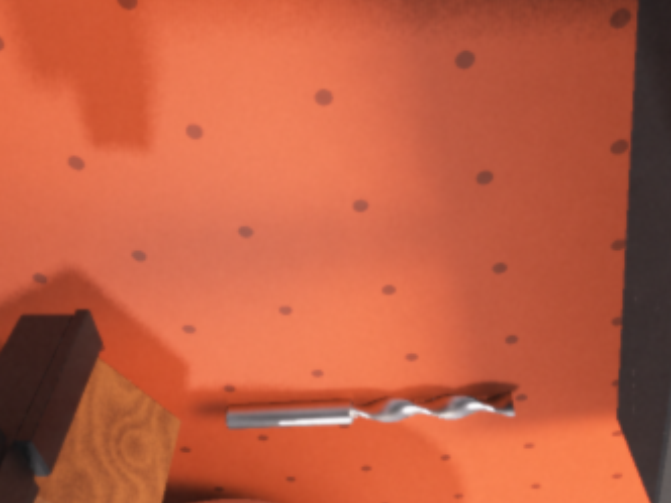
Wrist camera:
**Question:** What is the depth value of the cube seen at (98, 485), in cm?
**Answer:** approx. 14.4 cm

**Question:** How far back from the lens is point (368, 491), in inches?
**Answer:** approx. 8.1 in

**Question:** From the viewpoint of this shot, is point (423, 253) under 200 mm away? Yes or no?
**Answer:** yes

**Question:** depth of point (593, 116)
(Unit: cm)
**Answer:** approx. 11.1 cm

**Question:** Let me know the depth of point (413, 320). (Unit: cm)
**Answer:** approx. 14.9 cm

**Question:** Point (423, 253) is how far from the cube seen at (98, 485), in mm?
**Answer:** approx. 95 mm

